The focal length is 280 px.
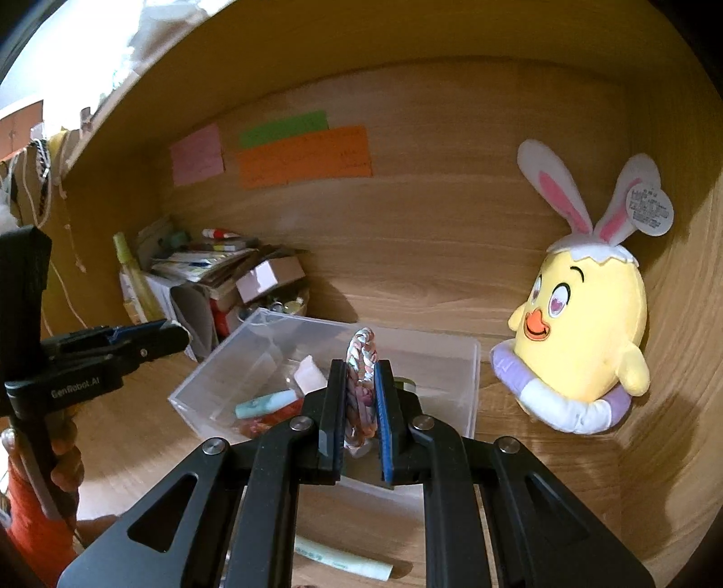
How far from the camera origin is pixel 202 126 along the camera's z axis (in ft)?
1.130

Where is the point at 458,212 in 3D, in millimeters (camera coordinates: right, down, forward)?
(118, -100, 293)

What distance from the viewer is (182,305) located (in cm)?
33.0

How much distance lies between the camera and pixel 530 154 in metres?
0.212

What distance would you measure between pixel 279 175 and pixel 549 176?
0.333m

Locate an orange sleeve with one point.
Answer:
(32, 525)

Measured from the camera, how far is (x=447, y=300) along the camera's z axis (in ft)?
1.166

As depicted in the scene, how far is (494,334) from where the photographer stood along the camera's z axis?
349 mm

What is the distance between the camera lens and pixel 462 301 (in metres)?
0.348

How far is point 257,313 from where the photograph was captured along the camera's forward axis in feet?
1.075

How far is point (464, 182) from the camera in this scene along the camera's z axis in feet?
0.895

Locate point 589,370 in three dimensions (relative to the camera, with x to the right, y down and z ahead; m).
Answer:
(0.183, 0.055, 0.156)

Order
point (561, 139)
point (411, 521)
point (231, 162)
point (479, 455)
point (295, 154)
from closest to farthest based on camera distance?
point (479, 455), point (411, 521), point (561, 139), point (295, 154), point (231, 162)

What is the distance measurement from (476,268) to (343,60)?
282mm

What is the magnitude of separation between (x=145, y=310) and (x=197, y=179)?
0.241 metres

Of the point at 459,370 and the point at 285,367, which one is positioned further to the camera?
the point at 285,367

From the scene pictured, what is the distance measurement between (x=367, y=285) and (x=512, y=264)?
197 mm

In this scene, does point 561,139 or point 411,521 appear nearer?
point 411,521
